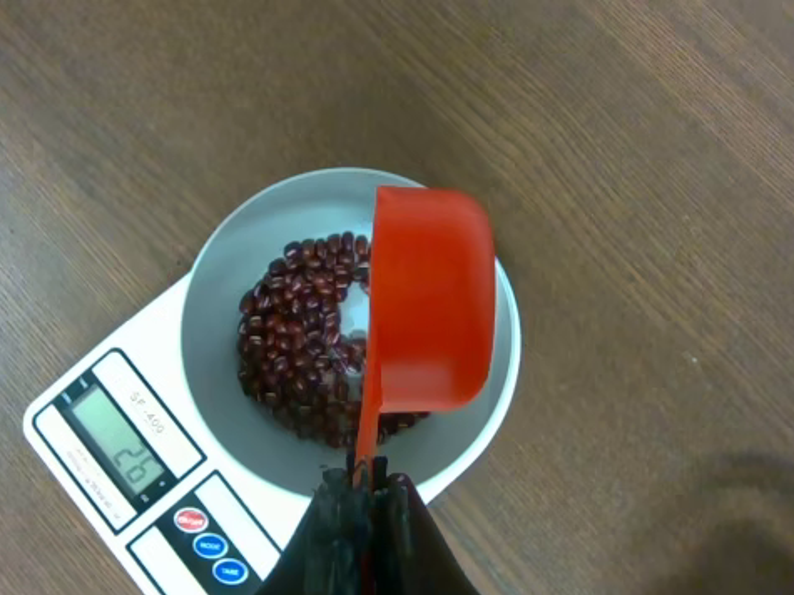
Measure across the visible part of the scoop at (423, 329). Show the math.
Physical size ≈ 2.6 cm
Opposite edges: (370, 326), (492, 335)
Size in the image = √((492 − 370)² + (335 − 326)²) = 122 px
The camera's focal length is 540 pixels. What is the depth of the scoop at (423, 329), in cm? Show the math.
Distance = focal length × physical size / size in the image = 540 × 2.6 / 122 = 11.5 cm
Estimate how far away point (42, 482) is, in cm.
26.3
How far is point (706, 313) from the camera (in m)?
0.291
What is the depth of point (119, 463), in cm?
24.9
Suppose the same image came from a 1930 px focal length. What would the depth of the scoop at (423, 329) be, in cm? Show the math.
Distance = focal length × physical size / size in the image = 1930 × 2.6 / 122 = 41.1 cm
